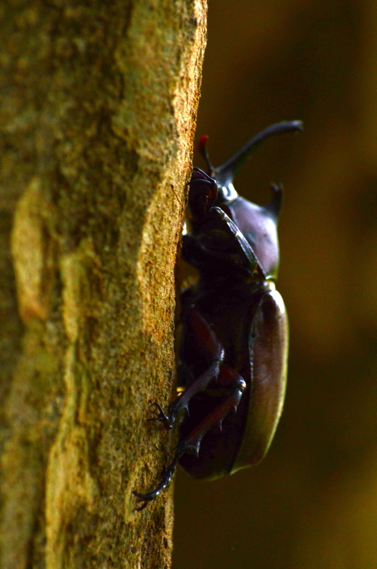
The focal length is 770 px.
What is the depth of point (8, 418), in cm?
7.0
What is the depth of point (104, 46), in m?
0.071
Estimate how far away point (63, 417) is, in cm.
7.2
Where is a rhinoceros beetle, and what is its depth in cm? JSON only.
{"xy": [228, 325], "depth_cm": 10.5}
